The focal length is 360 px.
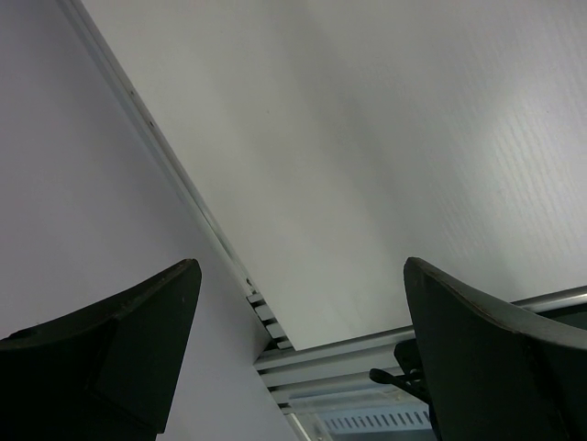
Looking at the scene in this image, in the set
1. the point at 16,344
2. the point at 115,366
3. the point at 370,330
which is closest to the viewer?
the point at 16,344

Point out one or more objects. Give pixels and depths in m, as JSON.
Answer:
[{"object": "white floor", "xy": [367, 165], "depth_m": 0.329}]

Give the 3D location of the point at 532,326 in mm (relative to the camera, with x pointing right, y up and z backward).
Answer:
(51, -23, -77)

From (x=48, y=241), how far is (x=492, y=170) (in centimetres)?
42.0

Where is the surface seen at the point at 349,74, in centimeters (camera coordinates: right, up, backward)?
(4.4, 12.5, -30.5)

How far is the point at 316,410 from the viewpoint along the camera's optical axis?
0.476m

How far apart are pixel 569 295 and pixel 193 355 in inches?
15.59

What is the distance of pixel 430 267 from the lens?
0.410 feet

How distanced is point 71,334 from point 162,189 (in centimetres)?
43.2

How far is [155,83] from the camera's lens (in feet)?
1.290

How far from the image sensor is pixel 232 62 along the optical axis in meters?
0.346

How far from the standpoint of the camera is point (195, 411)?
0.414 m

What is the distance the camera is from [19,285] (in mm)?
326

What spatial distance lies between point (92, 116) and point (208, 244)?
21.5cm

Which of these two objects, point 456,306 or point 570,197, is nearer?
point 456,306

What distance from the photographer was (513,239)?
0.300 meters

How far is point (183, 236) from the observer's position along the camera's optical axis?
480 millimetres

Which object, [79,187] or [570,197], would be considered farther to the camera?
[79,187]
